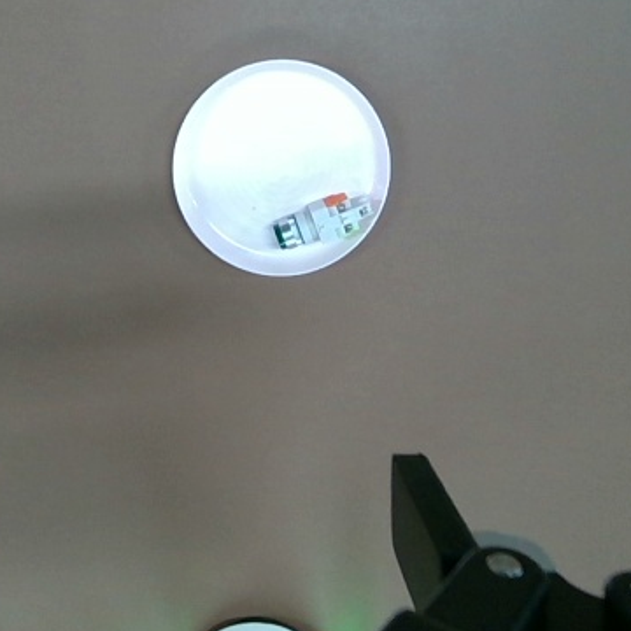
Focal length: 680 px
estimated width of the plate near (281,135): 186 mm.
